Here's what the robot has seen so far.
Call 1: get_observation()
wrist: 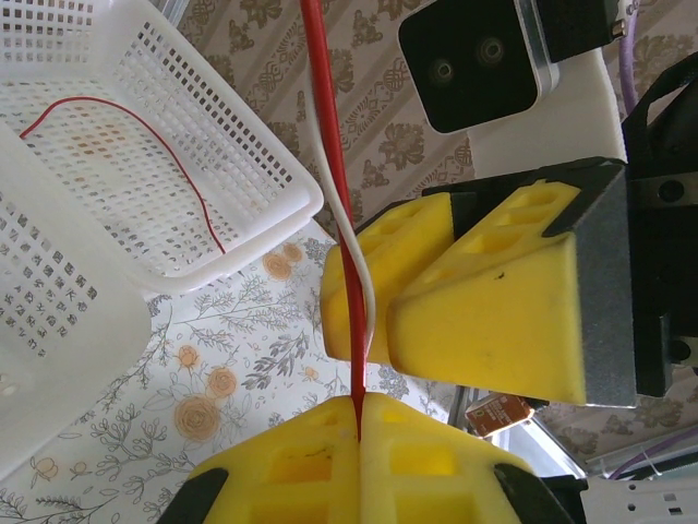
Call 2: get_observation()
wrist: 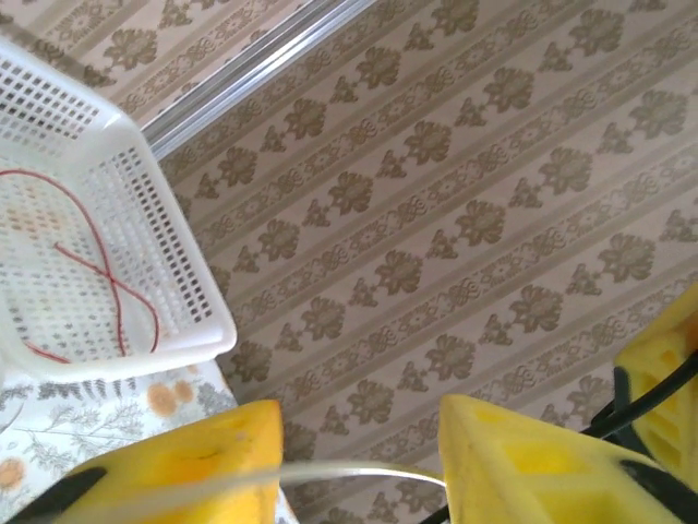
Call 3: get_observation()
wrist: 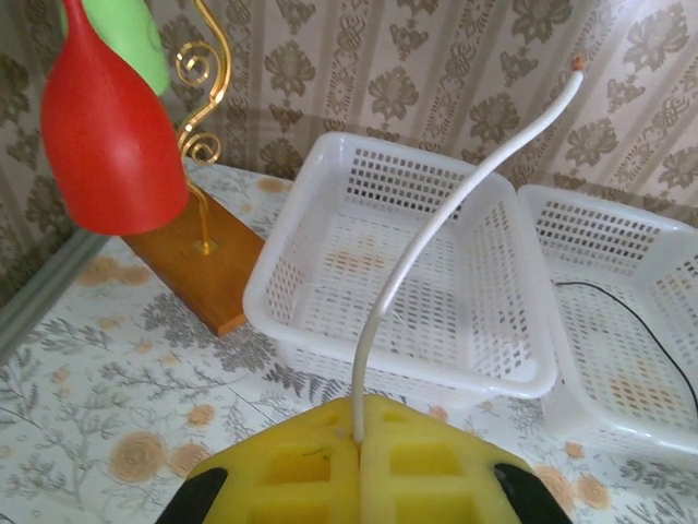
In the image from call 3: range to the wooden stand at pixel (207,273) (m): 0.464
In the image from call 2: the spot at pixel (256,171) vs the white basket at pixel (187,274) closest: white basket at pixel (187,274)
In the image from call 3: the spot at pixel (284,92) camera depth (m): 0.583
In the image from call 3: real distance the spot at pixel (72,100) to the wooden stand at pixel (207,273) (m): 0.252
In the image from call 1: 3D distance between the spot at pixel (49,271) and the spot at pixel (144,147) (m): 0.258
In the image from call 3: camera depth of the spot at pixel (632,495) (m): 0.393
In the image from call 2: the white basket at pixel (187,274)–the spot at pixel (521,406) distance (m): 0.471
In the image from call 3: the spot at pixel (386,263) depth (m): 0.551
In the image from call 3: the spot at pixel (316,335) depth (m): 0.328
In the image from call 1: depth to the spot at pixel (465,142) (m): 0.573
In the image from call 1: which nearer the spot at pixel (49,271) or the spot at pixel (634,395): spot at pixel (634,395)
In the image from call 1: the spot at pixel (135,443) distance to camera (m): 0.316
